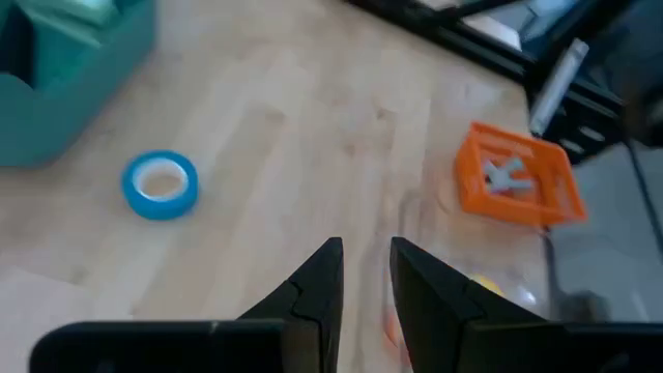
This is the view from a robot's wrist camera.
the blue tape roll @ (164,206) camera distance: 0.291 metres
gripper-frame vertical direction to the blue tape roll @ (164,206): down
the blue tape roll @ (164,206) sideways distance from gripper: left 0.159 metres
